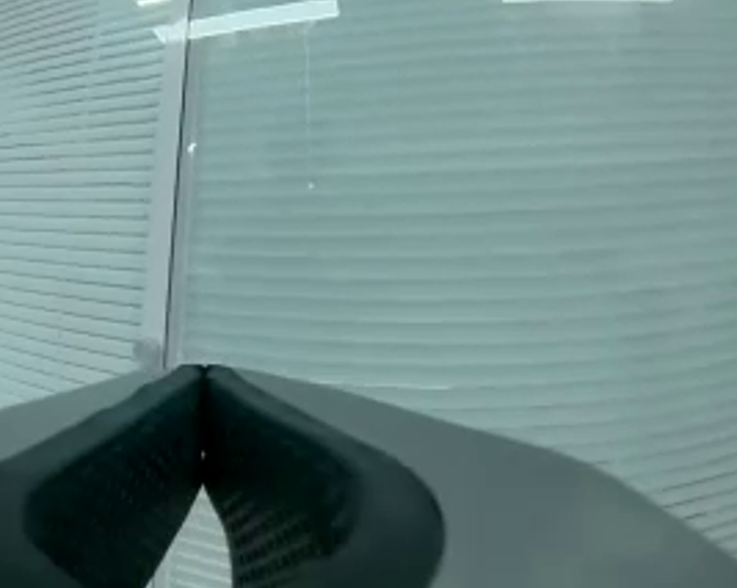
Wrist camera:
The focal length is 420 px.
Estimate how far from the lens the spot at (180, 318) is. No need to be exact. Spell it out.
Four hundred fifty-nine millimetres
Estimate depth: the spot at (503, 100). No need to be exact. Spell it out.
Four hundred thirty-seven millimetres
Please tell me the depth of the spot at (222, 147) as seen from the camera. No need to be exact. Spell it out.
Four hundred forty-six millimetres
How far away does the spot at (103, 307) sit from the point where this was shot? No need to be exact. Spell it out.
Four hundred sixty-six millimetres
